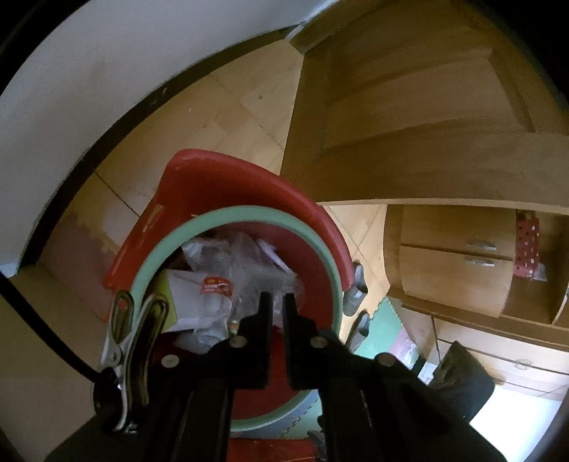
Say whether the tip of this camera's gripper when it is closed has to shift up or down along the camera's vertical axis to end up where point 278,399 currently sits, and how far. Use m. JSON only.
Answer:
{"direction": "down", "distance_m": 0.161}

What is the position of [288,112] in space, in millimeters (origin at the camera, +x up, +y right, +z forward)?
(511, 52, 745)

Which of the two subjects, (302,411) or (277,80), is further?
(302,411)

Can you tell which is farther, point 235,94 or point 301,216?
point 235,94

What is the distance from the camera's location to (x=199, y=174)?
6.94 inches

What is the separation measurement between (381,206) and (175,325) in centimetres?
116.8

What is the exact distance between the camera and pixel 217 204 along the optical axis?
8.25 inches

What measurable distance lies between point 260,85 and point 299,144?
0.991ft

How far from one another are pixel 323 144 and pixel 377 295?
97.3 cm

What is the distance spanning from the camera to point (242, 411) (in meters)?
0.20

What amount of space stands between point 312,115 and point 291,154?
0.16 meters

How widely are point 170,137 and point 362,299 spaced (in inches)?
41.42

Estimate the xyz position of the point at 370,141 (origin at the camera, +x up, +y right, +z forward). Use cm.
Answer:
(22.9, 21.4, 42.1)

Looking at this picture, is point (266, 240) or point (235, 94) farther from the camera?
point (235, 94)

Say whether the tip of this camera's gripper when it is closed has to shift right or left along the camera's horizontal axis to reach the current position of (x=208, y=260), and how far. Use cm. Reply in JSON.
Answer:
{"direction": "left", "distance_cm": 6.2}

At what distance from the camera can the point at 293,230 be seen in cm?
21.3

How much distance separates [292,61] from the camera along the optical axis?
2.359ft

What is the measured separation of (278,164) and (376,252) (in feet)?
2.38

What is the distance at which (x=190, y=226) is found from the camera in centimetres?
16.9

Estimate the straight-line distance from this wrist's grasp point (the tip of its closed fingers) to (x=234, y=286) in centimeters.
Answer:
8.6

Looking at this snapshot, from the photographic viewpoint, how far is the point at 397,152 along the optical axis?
0.36 meters

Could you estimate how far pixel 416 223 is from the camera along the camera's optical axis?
93.7 centimetres

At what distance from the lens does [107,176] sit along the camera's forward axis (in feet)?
1.54

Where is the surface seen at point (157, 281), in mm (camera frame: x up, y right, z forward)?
(-35, -106, 174)

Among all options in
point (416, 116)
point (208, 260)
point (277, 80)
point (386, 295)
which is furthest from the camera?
point (386, 295)

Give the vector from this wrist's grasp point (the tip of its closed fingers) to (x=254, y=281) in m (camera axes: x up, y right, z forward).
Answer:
(-0.005, -0.022, 0.090)

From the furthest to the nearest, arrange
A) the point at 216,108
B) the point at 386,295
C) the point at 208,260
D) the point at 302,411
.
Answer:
the point at 386,295 > the point at 302,411 > the point at 216,108 > the point at 208,260
